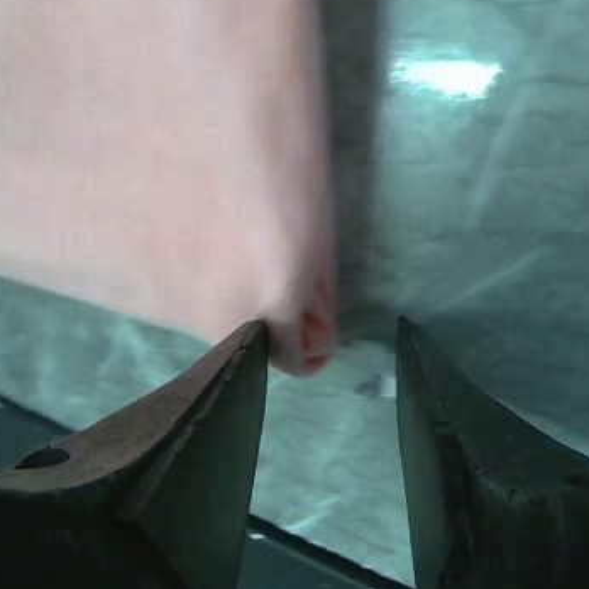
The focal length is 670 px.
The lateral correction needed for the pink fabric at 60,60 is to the left.
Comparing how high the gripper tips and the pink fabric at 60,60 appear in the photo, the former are lower.
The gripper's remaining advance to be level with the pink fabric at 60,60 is 1.6 in.
